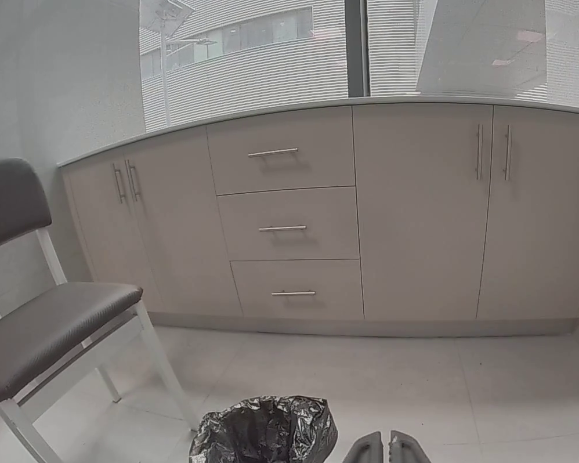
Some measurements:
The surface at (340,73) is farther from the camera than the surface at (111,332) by 68.5 cm.
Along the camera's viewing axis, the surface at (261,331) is 120.3 cm out.
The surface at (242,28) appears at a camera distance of 134.6 cm.
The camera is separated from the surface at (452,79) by 103.5 cm.
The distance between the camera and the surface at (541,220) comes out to 65.7 cm.
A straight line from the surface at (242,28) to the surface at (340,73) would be 53.1 cm long.
